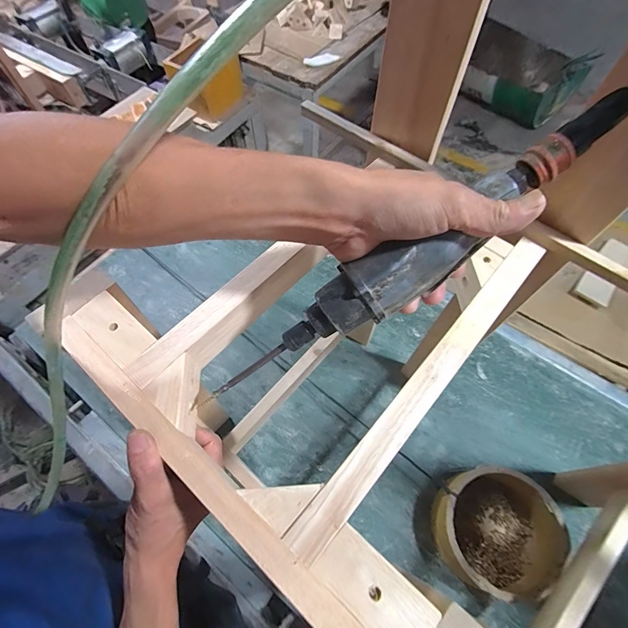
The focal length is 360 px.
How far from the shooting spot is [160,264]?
109.5cm

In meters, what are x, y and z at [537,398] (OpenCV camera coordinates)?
(0.529, 0.202, 0.863)

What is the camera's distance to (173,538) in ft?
0.958

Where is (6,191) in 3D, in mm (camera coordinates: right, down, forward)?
(-178, -71, 208)

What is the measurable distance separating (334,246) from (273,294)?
14.1 centimetres

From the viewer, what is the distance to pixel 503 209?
24.1cm

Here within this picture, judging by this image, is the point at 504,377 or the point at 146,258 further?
the point at 146,258

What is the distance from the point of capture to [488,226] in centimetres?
24.4

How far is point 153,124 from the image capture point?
0.196 m

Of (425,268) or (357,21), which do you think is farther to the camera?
(357,21)

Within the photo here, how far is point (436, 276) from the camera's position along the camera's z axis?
0.283 meters

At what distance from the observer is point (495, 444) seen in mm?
816

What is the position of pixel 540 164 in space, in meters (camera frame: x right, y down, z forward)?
(0.157, -0.103, 0.259)

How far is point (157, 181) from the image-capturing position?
22.1 centimetres

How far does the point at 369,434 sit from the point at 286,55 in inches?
61.58

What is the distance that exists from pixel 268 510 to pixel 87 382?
2.665 feet

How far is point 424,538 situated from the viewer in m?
0.734

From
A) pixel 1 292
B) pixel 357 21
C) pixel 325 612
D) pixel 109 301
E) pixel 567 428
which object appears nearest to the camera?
pixel 325 612

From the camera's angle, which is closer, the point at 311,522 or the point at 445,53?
the point at 311,522

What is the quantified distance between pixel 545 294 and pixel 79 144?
175.9 centimetres

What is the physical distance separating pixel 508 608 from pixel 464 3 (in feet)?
2.995

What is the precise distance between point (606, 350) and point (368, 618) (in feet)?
5.554

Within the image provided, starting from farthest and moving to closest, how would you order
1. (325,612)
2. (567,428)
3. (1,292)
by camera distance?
(1,292) → (567,428) → (325,612)
